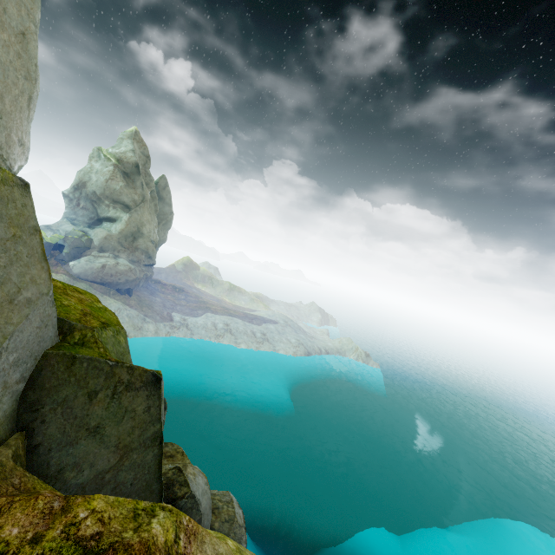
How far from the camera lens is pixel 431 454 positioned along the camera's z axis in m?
47.4

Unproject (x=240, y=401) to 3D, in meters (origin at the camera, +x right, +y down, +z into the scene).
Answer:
(-4.99, 16.84, 37.56)

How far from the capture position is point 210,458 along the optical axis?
33875mm

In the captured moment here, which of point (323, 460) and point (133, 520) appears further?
point (323, 460)

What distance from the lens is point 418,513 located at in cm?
3500

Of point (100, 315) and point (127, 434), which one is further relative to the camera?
point (100, 315)

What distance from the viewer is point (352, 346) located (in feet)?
211

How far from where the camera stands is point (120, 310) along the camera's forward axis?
41.3m

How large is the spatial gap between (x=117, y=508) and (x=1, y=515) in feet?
6.05

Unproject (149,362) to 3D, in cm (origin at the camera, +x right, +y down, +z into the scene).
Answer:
(-1695, 1121, 3678)

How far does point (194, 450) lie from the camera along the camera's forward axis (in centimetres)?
3384

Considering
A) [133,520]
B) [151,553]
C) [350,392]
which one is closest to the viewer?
[151,553]

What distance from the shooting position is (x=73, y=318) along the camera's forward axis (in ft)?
29.1

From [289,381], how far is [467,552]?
95.5ft

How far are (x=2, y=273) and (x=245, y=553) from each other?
1097 cm

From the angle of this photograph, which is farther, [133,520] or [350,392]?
[350,392]

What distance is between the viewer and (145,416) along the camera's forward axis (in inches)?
344

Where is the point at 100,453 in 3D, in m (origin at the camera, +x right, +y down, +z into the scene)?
(-4.91, 4.86, 7.69)

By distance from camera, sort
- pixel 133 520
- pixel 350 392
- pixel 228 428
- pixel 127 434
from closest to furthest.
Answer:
pixel 133 520 → pixel 127 434 → pixel 228 428 → pixel 350 392

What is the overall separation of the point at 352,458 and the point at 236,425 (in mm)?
19705

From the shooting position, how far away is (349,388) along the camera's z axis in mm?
59562

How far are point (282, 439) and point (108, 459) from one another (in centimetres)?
3446

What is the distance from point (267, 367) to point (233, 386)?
28.9 feet
